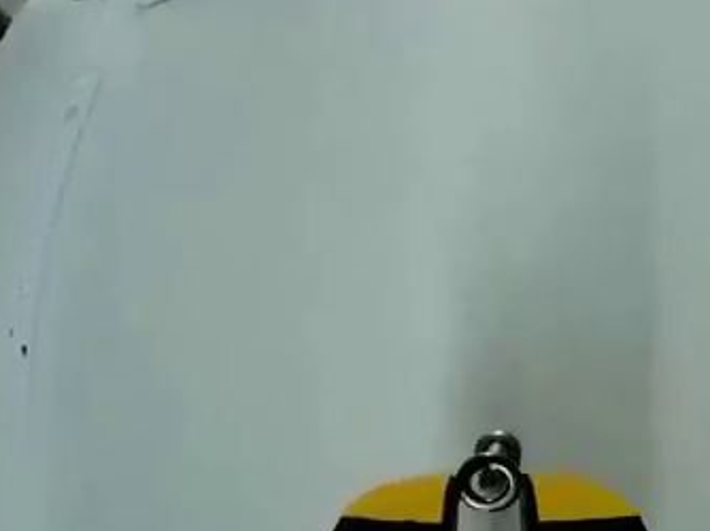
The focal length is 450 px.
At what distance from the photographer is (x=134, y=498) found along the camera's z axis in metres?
0.242

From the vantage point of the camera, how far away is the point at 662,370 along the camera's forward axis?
0.163 m

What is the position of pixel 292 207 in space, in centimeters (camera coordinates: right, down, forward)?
(-3.5, -3.2, 24.7)

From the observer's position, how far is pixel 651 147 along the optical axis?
0.188 m

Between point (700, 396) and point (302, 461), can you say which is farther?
point (302, 461)

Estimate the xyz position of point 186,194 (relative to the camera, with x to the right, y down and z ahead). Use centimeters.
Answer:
(-11.3, -4.5, 27.8)

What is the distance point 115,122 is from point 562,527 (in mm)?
404

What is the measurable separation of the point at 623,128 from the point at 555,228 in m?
0.070

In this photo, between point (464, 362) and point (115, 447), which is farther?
point (115, 447)

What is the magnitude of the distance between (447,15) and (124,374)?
0.307 metres

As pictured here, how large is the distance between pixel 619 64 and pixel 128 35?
0.445 metres

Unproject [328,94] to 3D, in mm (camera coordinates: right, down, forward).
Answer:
(-20, -103, 260)

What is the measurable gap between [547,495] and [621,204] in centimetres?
16.1

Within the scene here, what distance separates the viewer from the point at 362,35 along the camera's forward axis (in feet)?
0.875

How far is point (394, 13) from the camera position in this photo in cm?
26.4

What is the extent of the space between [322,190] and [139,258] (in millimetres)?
140

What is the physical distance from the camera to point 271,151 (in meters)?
0.262

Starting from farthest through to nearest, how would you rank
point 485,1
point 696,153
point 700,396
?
point 485,1 > point 696,153 > point 700,396

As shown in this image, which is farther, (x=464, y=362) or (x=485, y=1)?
(x=485, y=1)

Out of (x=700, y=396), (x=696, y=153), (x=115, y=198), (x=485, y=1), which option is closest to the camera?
(x=700, y=396)

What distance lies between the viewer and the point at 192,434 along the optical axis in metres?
0.236

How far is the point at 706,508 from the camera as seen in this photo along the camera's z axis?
137mm

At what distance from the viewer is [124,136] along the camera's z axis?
324 mm
